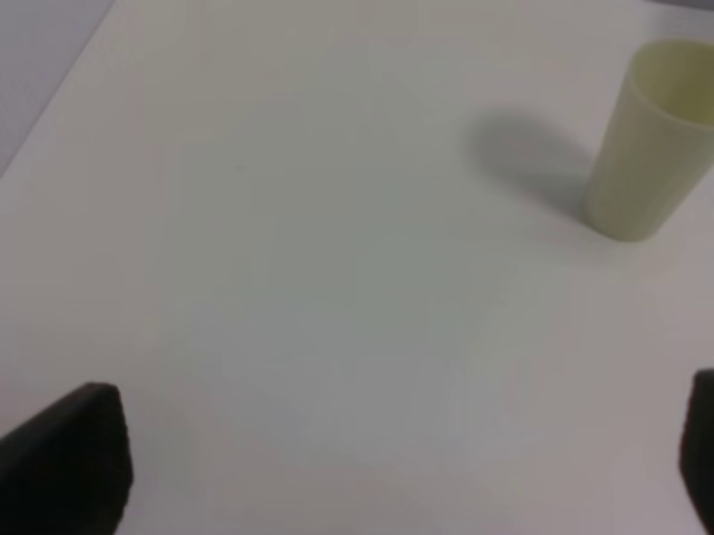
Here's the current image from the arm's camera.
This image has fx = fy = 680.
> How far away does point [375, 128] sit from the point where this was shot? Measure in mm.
525 millimetres.
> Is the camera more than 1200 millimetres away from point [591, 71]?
No.
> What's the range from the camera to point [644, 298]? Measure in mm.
428 millimetres.
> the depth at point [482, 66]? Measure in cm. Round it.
58 centimetres.
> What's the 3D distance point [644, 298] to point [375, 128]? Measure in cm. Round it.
23 centimetres.
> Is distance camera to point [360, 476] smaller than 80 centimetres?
Yes.
